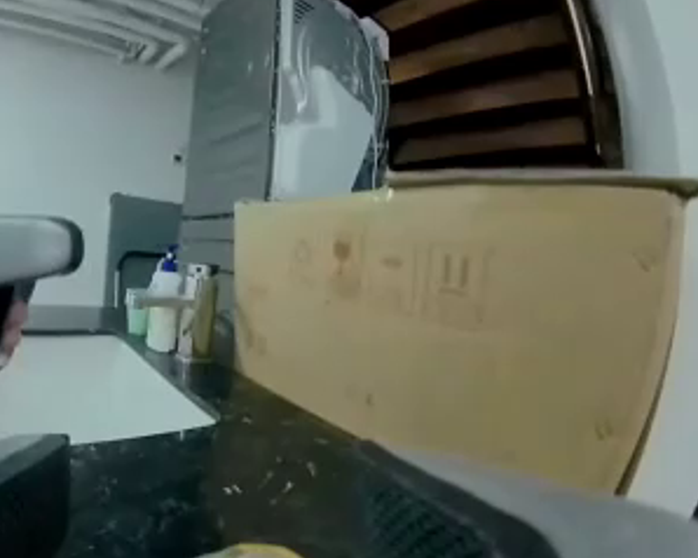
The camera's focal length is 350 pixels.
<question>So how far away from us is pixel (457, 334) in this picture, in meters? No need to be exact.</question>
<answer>0.32</answer>
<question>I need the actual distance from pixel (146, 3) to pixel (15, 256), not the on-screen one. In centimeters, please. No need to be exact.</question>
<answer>273</answer>
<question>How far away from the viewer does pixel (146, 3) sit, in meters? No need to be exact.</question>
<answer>1.71</answer>
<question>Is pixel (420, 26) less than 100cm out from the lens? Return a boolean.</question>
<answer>False</answer>
